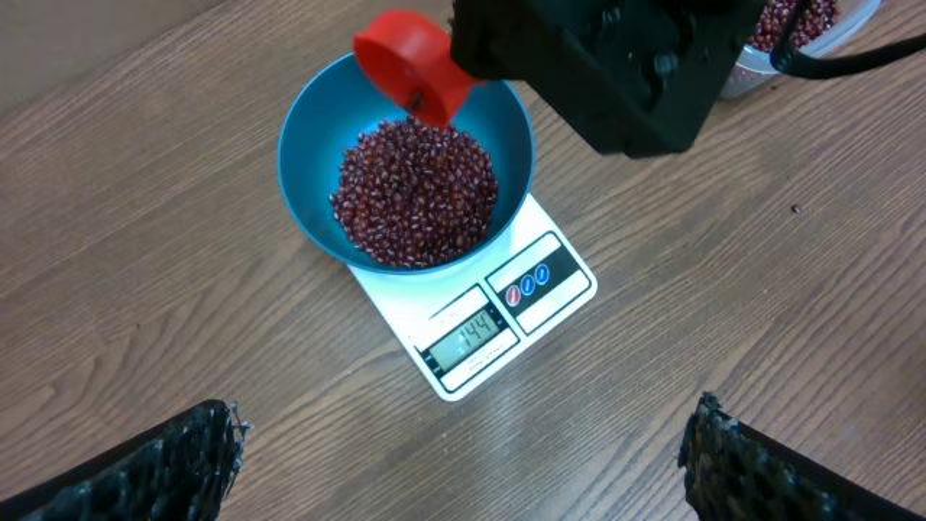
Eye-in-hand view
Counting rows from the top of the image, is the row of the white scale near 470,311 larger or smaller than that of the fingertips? The row number is smaller for the white scale near 470,311.
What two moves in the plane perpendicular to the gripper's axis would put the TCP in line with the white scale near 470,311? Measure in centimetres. The in-plane displacement from the gripper axis to the white scale near 470,311 amounts to 0.5 cm to the right and 12.0 cm down.
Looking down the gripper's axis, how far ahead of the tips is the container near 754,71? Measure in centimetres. 32.5 cm.
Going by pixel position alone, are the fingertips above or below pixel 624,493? In the camera image, the fingertips are above pixel 624,493.
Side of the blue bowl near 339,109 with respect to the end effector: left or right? Left, judging by the image.
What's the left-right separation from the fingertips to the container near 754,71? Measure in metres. For the container near 754,71: 0.228 m to the right.
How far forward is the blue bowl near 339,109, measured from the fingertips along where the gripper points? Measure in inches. 11.3 in along the approach axis.
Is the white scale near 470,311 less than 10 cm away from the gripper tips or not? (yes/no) No
